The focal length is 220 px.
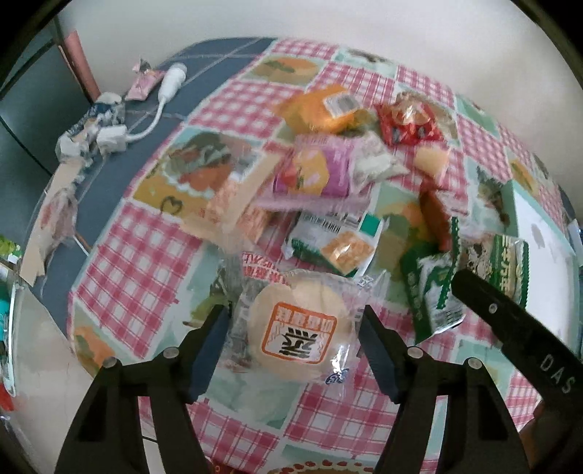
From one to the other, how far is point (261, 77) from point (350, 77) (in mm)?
144

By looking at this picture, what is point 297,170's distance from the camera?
131 mm

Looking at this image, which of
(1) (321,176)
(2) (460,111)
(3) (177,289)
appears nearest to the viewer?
(1) (321,176)

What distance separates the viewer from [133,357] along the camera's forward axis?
5.60 inches

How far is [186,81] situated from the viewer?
0.940ft

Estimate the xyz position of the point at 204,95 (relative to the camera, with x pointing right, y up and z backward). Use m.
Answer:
(-0.130, 0.235, -0.262)

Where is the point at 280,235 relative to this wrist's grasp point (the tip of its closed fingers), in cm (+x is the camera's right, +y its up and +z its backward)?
(-0.8, 4.7, -5.4)

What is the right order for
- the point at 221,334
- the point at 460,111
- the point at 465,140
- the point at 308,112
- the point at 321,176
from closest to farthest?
the point at 221,334 < the point at 321,176 < the point at 308,112 < the point at 465,140 < the point at 460,111

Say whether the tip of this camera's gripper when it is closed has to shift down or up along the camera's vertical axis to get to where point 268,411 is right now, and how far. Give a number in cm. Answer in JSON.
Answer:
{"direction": "down", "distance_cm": 8.1}

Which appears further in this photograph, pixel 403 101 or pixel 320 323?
pixel 403 101

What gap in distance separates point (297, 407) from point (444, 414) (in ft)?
0.451

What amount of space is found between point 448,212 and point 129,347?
29.9 cm

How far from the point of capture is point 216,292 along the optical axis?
16.7 cm

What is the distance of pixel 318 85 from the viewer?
26.5 centimetres

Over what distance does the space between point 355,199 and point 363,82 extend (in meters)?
0.292

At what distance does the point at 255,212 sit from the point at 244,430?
0.166m

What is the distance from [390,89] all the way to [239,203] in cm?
32.1

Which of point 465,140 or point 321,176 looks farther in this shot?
point 465,140

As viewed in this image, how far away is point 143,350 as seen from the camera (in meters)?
0.145

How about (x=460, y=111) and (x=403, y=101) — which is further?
(x=460, y=111)

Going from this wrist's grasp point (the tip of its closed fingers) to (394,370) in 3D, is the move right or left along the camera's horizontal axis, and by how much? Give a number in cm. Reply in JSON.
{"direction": "right", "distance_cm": 3.7}

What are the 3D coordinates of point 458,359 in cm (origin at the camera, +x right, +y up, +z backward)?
(15.4, -9.9, -14.4)

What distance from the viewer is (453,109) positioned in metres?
0.260

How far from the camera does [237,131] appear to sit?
228 mm

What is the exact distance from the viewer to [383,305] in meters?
0.165

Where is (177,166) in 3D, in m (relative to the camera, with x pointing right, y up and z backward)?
(-0.125, 0.093, -0.213)

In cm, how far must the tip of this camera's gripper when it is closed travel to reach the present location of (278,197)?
6.8
